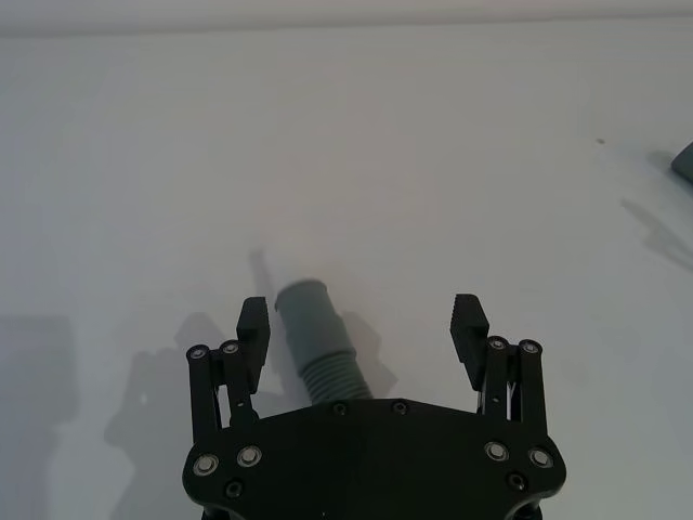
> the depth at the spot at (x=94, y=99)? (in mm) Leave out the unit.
241
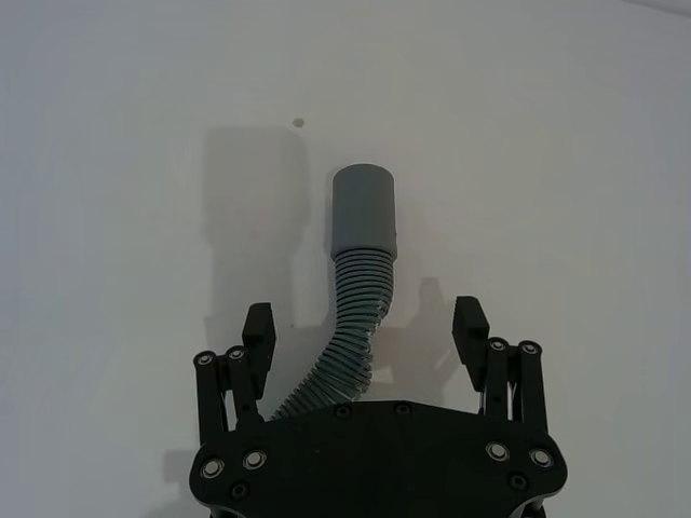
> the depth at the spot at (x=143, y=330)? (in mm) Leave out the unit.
178
